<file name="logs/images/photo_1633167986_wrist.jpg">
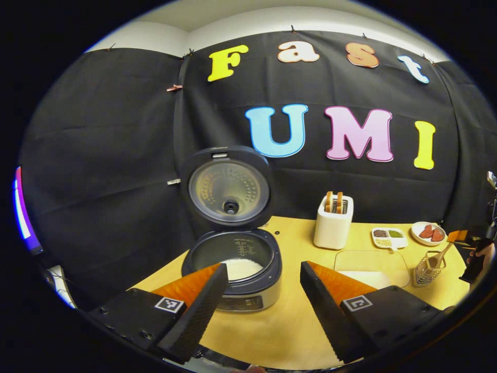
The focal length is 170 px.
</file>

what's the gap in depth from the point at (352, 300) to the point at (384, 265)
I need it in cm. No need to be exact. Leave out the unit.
27
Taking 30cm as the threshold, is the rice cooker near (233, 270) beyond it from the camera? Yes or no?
yes
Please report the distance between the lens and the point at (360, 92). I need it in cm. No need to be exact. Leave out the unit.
55
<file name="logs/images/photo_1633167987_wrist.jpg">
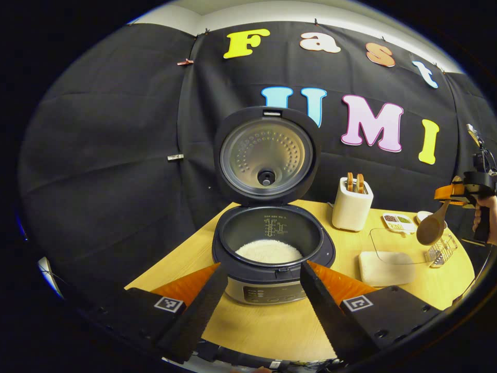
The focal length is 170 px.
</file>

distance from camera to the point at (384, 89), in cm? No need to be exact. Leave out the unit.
48
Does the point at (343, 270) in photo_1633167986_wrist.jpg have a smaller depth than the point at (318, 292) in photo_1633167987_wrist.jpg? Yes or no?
no
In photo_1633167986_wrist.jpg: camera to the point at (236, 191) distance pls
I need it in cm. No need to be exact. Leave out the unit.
42
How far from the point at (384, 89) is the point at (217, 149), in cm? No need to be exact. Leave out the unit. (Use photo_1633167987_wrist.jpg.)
91
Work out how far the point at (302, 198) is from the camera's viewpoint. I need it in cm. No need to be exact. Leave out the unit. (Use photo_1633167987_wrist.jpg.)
84
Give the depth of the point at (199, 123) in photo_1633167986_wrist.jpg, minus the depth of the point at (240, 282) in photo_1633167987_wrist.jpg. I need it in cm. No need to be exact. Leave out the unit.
73
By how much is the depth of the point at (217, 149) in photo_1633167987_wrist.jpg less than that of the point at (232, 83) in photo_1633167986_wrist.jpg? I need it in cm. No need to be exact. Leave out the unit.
48
